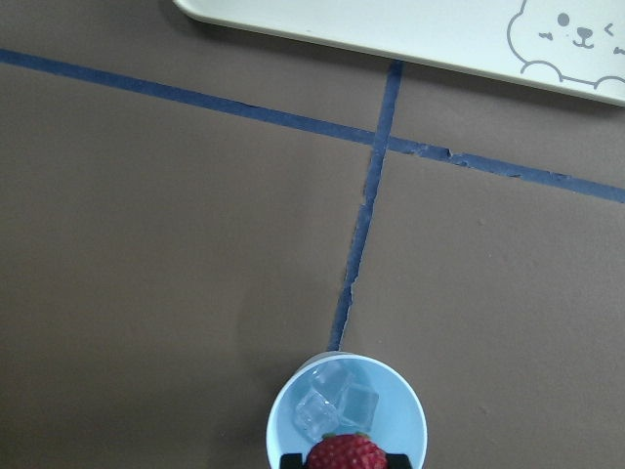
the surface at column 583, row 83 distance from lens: 0.325 m
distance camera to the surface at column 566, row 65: 0.326 m
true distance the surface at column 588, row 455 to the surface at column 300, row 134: 0.290 m
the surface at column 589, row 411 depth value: 0.303 m
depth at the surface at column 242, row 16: 0.322 m
